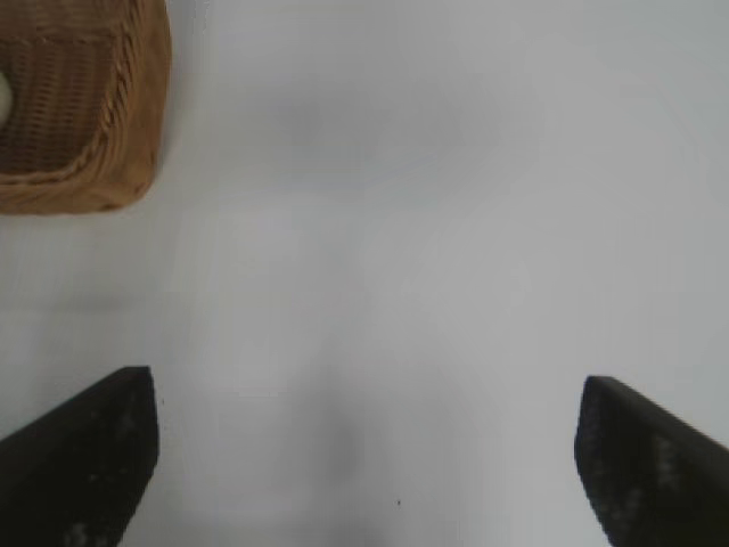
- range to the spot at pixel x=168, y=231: 369mm.
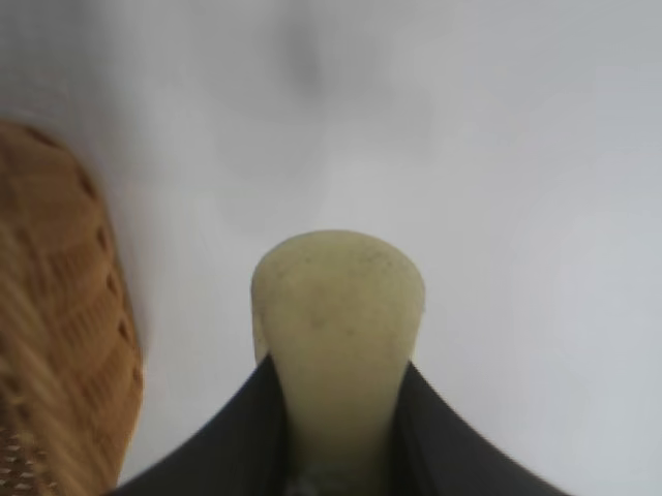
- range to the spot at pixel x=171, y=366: 247mm.
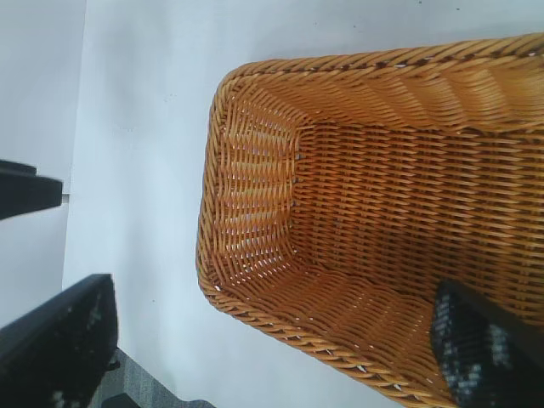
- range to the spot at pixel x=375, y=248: 337mm.
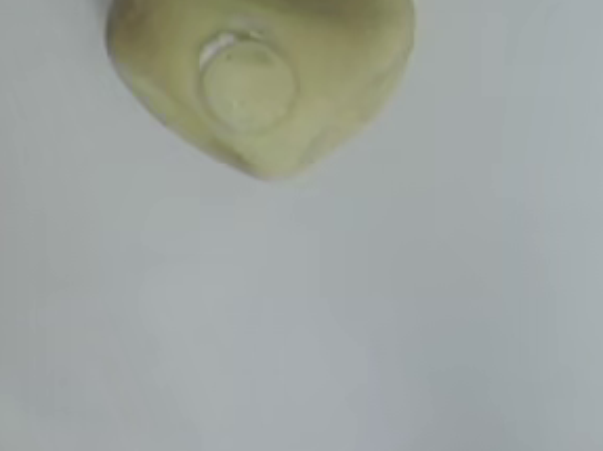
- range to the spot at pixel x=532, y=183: 250mm.
